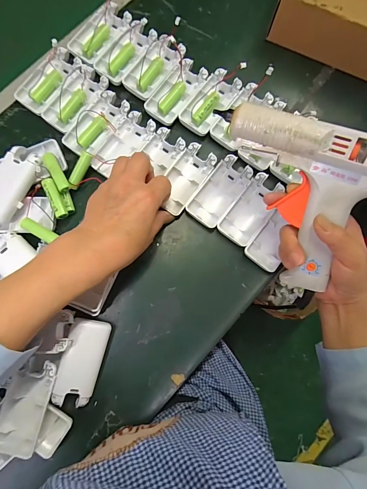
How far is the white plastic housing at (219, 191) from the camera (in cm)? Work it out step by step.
Opposite edges: (247, 166), (202, 224)
Physical span ≈ 9.5 cm
Span in the image = √((247 − 202)² + (224 − 166)²) = 73 px
Focal length ≈ 280 px
Distance = focal length × physical span ÷ span in the image = 280 × 9.5 ÷ 73 = 36.4 cm
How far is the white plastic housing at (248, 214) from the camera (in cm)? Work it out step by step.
Opposite edges: (267, 175), (222, 234)
Physical span ≈ 9.4 cm
Span in the image = √((267 − 222)² + (234 − 175)²) = 74 px
Distance = focal length × physical span ÷ span in the image = 280 × 9.4 ÷ 74 = 35.6 cm
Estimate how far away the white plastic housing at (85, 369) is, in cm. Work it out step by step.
Opposite edges: (86, 319), (59, 407)
Physical span ≈ 10.4 cm
Span in the image = √((86 − 59)² + (407 − 319)²) = 92 px
Distance = focal length × physical span ÷ span in the image = 280 × 10.4 ÷ 92 = 31.7 cm
